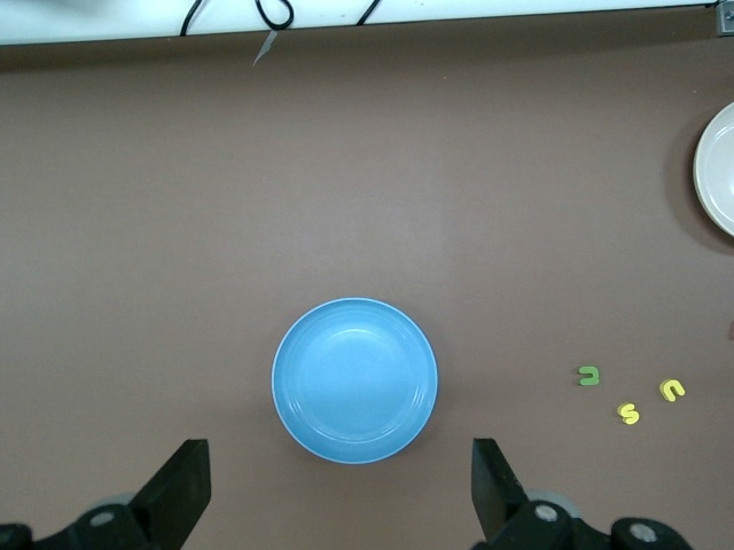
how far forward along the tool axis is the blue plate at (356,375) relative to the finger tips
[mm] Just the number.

380

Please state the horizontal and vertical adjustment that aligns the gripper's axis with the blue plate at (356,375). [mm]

left: 8, then down: 90

